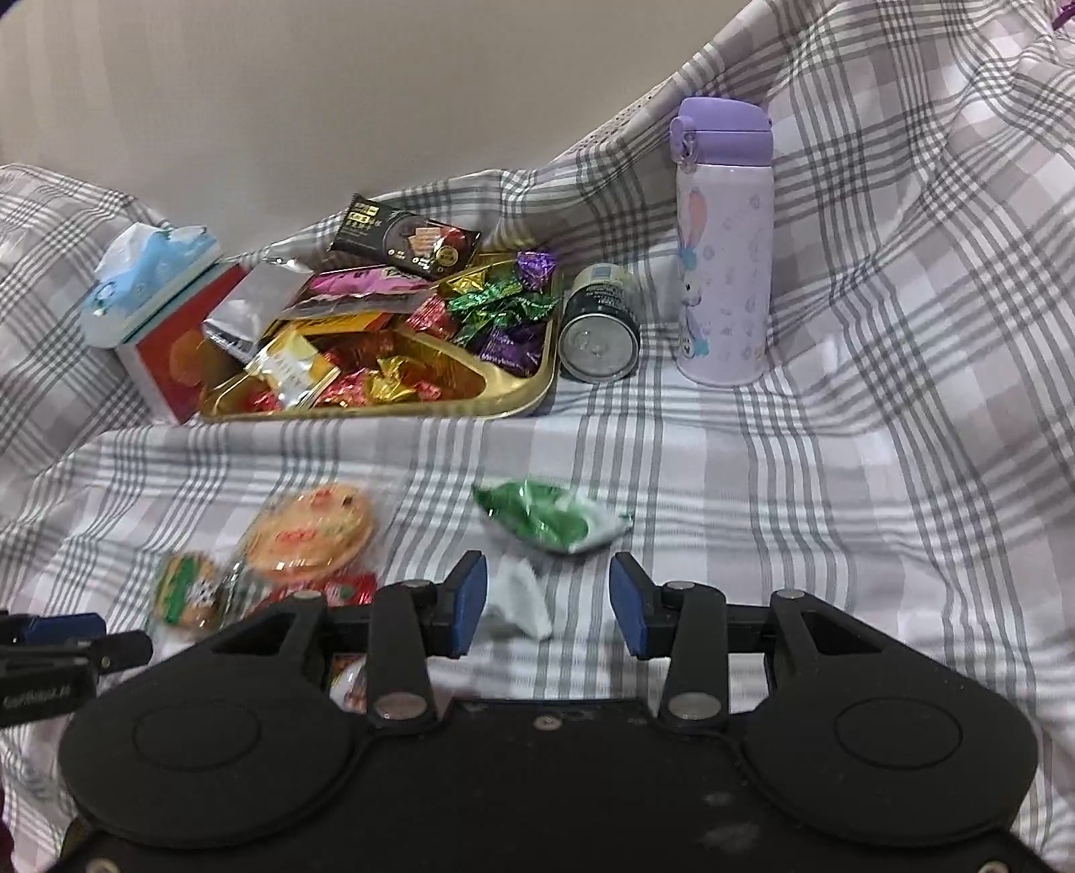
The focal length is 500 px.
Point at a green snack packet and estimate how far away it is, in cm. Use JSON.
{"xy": [554, 520], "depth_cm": 22.8}
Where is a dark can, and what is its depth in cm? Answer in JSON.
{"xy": [598, 338], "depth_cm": 33.3}
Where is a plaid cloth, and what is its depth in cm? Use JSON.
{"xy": [893, 474], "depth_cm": 24.1}
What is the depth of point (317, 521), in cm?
24.2
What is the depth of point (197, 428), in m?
0.313
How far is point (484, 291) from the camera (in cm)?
37.1
